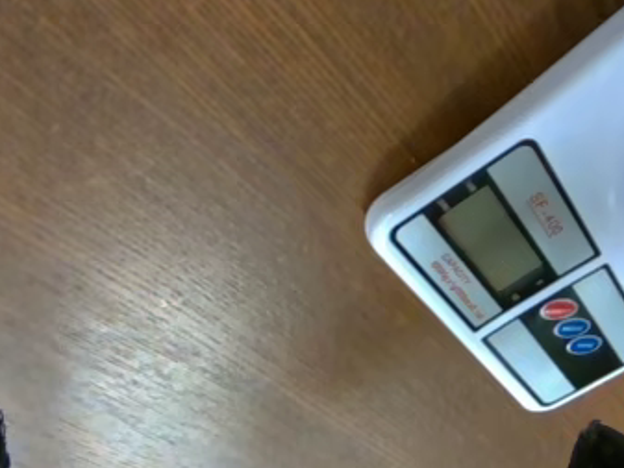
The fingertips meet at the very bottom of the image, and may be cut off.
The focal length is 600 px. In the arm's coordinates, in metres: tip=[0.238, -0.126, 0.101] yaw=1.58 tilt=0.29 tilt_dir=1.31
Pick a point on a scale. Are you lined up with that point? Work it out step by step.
Scale: at (552, 232)
Where the gripper would land: (195, 167)
Gap right in the image ≈ 0.123 m
Gap up in the image ≈ -0.028 m
Image right, in the arm's axes = (cos(yaw), sin(yaw)) = (cos(1.58), sin(1.58)) = (-0.009, 1.000)
Image up, in the arm's axes = (-sin(yaw), cos(yaw)) = (-1.000, -0.009)
Move = gap right × image right + gap up × image up = 0.123 × (-0.009, 1.000) + (-0.028) × (-1.000, -0.009) = (0.027, 0.123) m
New position = tip + move = (0.238, -0.126) + (0.027, 0.123) = (0.265, -0.003) m
Length of the move = √(0.027² + 0.123²) = 0.126 m
Lined up (within 0.02 m)? 0.126 ≥ 0.02, so no
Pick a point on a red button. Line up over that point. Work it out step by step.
Red button: at (558, 309)
Where the gripper would land: (195, 167)
Gap right in the image ≈ 0.137 m
Gap up in the image ≈ -0.067 m
Image right, in the arm's axes = (cos(yaw), sin(yaw)) = (cos(1.58), sin(1.58)) = (-0.009, 1.000)
Image up, in the arm's axes = (-sin(yaw), cos(yaw)) = (-1.000, -0.009)
Move = gap right × image right + gap up × image up = 0.137 × (-0.009, 1.000) + (-0.067) × (-1.000, -0.009) = (0.066, 0.138) m
New position = tip + move = (0.238, -0.126) + (0.066, 0.138) = (0.304, 0.012) m
Length of the move = √(0.066² + 0.138²) = 0.153 m
Already lined up (within 0.02 m)? 0.153 ≥ 0.02, so no
